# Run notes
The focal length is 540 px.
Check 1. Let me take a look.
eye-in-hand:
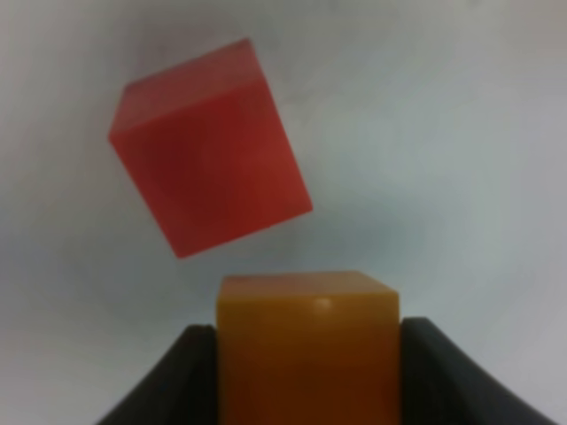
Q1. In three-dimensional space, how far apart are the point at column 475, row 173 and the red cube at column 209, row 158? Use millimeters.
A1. Approximately 110 millimetres.

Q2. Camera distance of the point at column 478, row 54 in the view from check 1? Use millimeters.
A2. About 175 millimetres from the camera.

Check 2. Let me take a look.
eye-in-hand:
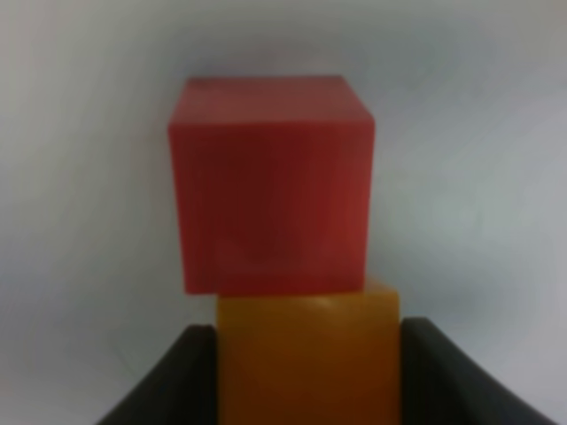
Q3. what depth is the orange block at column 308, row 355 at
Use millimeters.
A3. I'd estimate 115 millimetres.

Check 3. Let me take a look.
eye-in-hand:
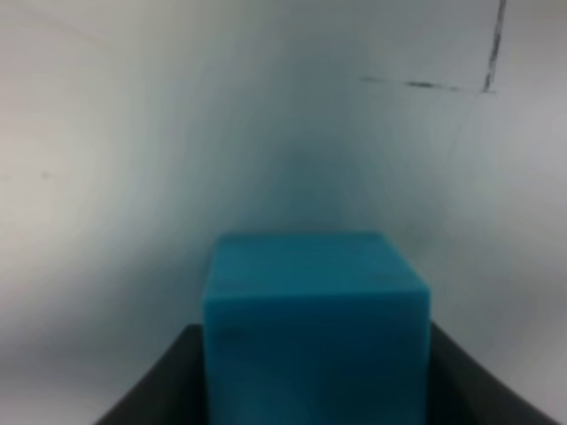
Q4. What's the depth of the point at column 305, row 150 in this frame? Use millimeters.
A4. Its depth is about 134 millimetres.

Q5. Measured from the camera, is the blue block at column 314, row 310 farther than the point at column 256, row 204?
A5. No.

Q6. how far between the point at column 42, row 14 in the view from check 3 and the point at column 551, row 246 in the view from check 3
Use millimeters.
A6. I get 143 millimetres.

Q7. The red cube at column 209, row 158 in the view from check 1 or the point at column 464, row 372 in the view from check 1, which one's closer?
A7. I'd say the point at column 464, row 372 in the view from check 1.

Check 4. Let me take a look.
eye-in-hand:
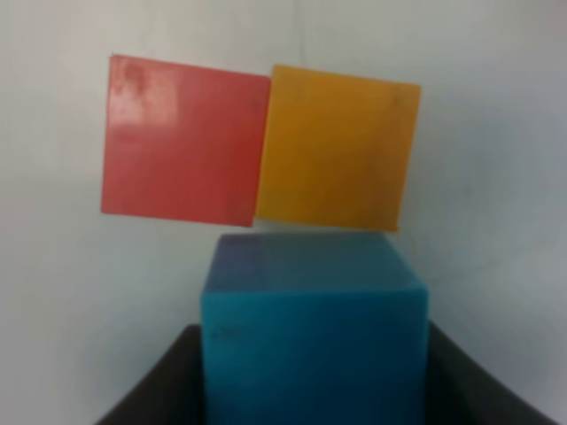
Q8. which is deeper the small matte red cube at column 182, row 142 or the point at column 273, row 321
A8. The small matte red cube at column 182, row 142 is further away.

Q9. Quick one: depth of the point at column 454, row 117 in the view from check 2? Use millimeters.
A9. I'd say 149 millimetres.

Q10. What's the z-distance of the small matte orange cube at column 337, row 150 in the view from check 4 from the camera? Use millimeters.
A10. It's roughly 143 millimetres from the lens.

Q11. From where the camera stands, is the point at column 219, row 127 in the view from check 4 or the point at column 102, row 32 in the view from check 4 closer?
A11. That's the point at column 219, row 127 in the view from check 4.

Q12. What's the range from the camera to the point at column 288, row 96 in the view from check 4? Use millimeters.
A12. Maybe 140 millimetres.

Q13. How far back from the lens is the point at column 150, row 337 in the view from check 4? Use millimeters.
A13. Roughly 189 millimetres.

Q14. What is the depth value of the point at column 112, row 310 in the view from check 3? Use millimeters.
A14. It's 131 millimetres away.

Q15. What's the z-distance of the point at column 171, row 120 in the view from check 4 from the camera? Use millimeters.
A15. Around 140 millimetres.

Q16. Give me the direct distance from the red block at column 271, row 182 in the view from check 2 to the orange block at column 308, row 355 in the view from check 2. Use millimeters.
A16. Roughly 38 millimetres.

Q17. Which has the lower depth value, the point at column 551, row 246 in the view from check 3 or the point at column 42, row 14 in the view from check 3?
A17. The point at column 42, row 14 in the view from check 3 sits closer.

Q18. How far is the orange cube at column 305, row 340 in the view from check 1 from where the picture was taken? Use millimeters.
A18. Looks like 117 millimetres.

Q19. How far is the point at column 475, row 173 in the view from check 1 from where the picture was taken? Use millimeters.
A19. It's about 199 millimetres away.

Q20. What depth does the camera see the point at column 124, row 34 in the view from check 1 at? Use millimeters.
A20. The point at column 124, row 34 in the view from check 1 sits about 155 millimetres away.

